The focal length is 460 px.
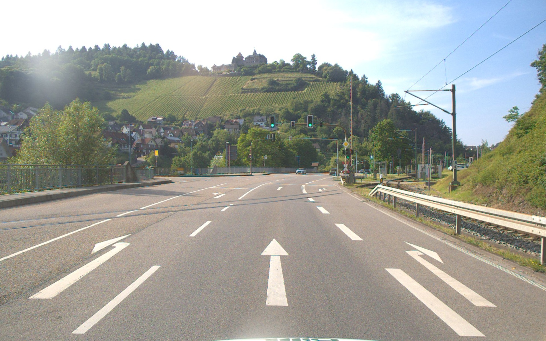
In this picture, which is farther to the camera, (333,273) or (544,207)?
(544,207)

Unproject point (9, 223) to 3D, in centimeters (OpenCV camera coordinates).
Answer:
(-714, 142, 1221)

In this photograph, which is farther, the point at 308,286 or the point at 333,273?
the point at 333,273

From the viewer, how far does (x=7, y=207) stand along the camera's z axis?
1546 centimetres

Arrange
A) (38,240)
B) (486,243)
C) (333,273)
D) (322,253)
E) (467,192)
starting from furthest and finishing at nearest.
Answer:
(467,192), (486,243), (38,240), (322,253), (333,273)

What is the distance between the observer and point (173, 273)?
679 cm

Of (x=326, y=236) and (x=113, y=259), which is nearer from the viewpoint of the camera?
(x=113, y=259)

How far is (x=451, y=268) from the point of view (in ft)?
24.8

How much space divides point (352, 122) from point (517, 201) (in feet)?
99.0

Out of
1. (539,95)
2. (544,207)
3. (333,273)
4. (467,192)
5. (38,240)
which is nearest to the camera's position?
(333,273)

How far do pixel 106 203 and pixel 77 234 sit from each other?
8901mm

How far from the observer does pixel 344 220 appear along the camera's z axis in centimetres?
1414

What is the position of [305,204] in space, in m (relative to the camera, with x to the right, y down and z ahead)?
(1.25, 1.57, 20.57)

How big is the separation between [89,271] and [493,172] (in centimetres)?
2526

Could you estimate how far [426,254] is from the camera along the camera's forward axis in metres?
8.73

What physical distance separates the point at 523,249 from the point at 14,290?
961 cm

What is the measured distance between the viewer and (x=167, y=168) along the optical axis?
60075 mm

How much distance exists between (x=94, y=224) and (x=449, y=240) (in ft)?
29.1

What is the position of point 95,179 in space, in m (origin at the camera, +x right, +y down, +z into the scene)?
(-10.90, 0.66, 27.51)

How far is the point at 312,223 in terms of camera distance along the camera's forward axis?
13.1 metres

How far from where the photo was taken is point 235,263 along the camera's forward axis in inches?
298

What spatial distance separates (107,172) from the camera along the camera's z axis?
2886 cm

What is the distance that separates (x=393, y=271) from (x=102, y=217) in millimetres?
9618
